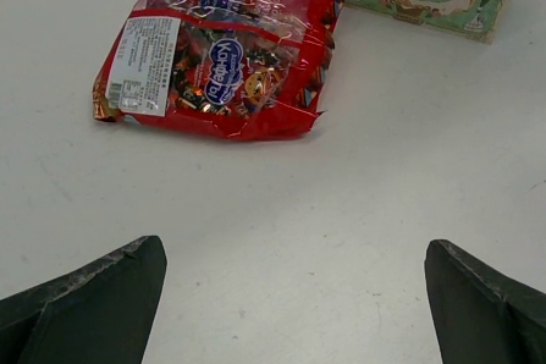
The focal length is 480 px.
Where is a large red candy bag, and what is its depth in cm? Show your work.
Position in the image: (222, 55)
Endpoints: (117, 38), (328, 68)
Span in pixels = sqrt((328 - 117)^2 + (68 - 38)^2) = 213 px
Actual span ≈ 21.1 cm
Depth = focal length * actual span / span in pixels = 480 * 21.1 / 213 = 47.5 cm
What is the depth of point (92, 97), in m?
0.496
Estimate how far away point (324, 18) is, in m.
0.517
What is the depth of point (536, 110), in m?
0.514
